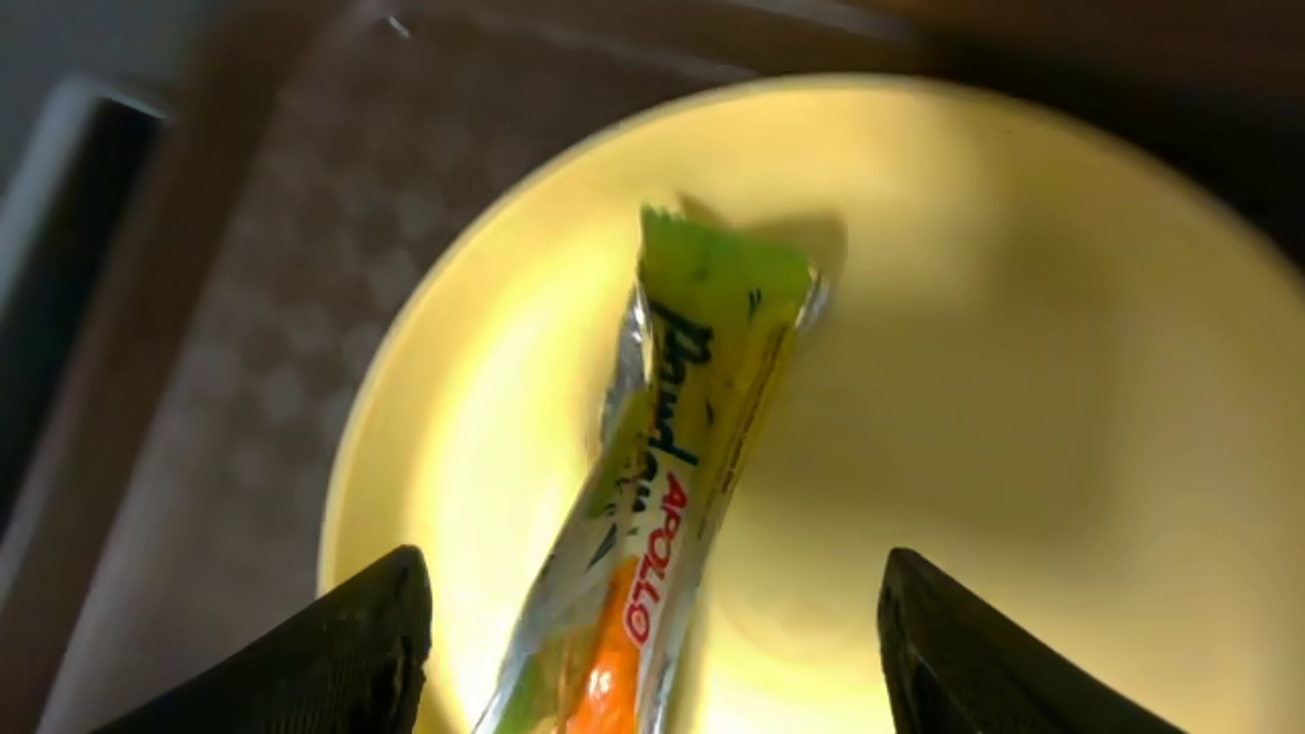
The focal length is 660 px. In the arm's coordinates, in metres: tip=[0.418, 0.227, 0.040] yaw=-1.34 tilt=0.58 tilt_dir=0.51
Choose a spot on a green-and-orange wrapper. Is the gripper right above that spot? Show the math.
Green-and-orange wrapper: at (684, 449)
Spot straight below the gripper: (667, 578)
Error right in the picture ≈ 0.003 m
Error up in the picture ≈ 0.023 m
Picture right, in the arm's axes = (cos(yaw), sin(yaw)) = (cos(-1.34), sin(-1.34)) = (0.229, -0.973)
Picture up, in the arm's axes = (-sin(yaw), cos(yaw)) = (0.973, 0.229)
Move = error right × picture right + error up × picture up = 0.003 × (0.229, -0.973) + 0.023 × (0.973, 0.229) = (0.023, 0.002) m
Goal = tip + move = (0.418, 0.227) + (0.023, 0.002) = (0.441, 0.229) m
Length of the move = √(0.023² + 0.002²) = 0.023 m
Lined up (within 0.02 m)? 0.023 ≥ 0.02, so no
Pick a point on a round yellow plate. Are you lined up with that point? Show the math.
Round yellow plate: at (1020, 368)
Spot straight below the gripper: (667, 578)
Error right in the picture ≈ 0.067 m
Error up in the picture ≈ 0.039 m
Picture right, in the arm's axes = (cos(yaw), sin(yaw)) = (cos(-1.34), sin(-1.34)) = (0.229, -0.973)
Picture up, in the arm's axes = (-sin(yaw), cos(yaw)) = (0.973, 0.229)
Move = error right × picture right + error up × picture up = 0.067 × (0.229, -0.973) + 0.039 × (0.973, 0.229) = (0.053, -0.056) m
Goal = tip + move = (0.418, 0.227) + (0.053, -0.056) = (0.471, 0.171) m
Length of the move = √(0.053² + (-0.056)²) = 0.077 m
Lined up (within 0.02 m)? 0.077 ≥ 0.02, so no
